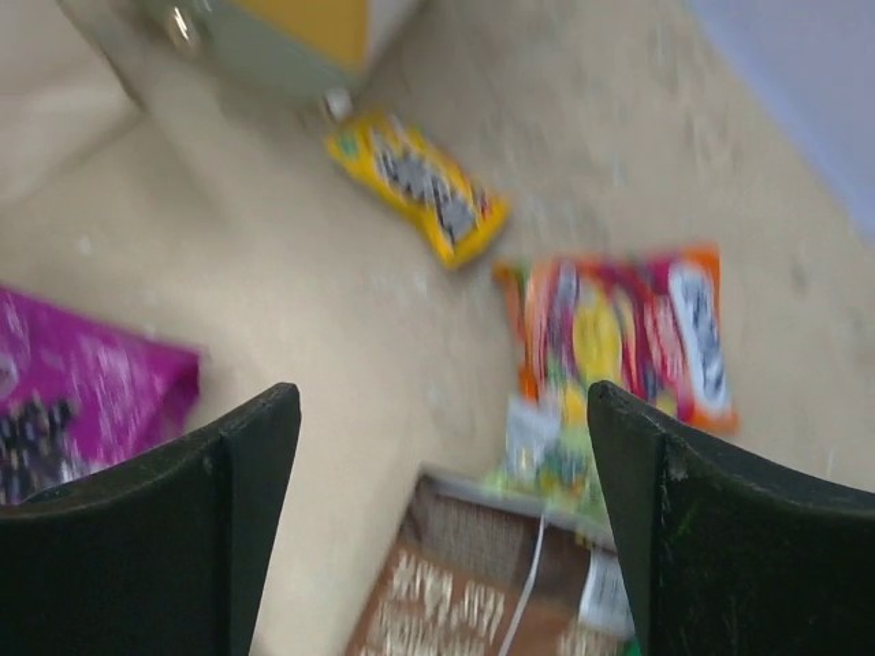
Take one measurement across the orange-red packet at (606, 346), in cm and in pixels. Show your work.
Actual size ≈ 12.7 cm
Edge pixels: (520, 353), (718, 338)
Size in pixels = √((718 - 520)² + (353 - 338)²) = 199 px
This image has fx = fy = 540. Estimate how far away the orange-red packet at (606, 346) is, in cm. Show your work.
Distance = focal length · actual size / size in pixels = 540 · 12.7 / 199 = 34.5 cm
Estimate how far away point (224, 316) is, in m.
0.343
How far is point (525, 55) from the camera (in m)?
0.404
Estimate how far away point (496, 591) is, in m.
0.300
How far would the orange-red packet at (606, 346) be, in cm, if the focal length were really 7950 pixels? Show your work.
Distance = focal length · actual size / size in pixels = 7950 · 12.7 / 199 = 507.4 cm
